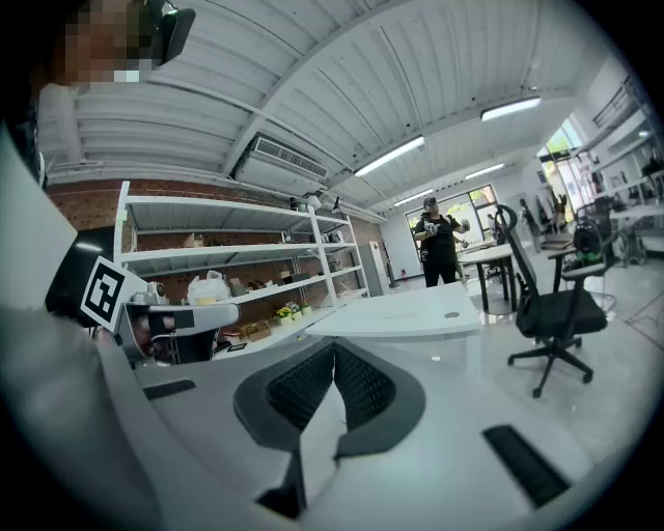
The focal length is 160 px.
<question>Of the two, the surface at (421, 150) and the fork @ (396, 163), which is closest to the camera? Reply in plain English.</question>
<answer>The camera can't see the fork from here.</answer>
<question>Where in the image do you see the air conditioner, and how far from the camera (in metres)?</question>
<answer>(280, 161), 1.89 metres</answer>
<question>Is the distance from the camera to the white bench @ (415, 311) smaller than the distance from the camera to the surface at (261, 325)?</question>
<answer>yes</answer>
